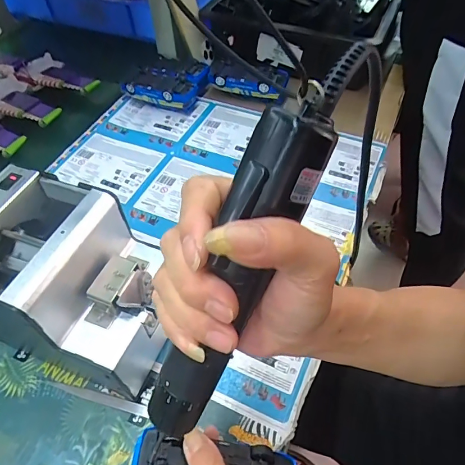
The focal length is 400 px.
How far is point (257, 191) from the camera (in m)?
0.193
